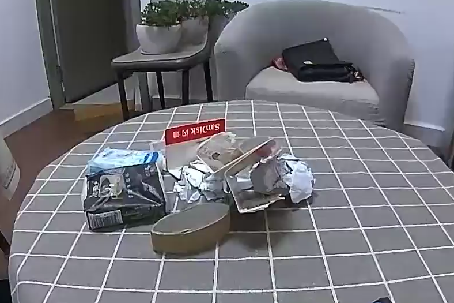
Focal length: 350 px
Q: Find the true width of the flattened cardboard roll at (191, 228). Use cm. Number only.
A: 3.7
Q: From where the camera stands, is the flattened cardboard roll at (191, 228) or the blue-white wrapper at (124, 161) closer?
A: flattened cardboard roll
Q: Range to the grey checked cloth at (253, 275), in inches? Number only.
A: 9.8
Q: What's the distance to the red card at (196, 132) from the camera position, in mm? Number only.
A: 377
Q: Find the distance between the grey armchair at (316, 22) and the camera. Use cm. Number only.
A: 145.8
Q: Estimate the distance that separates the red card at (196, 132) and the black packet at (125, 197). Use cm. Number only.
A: 12.1
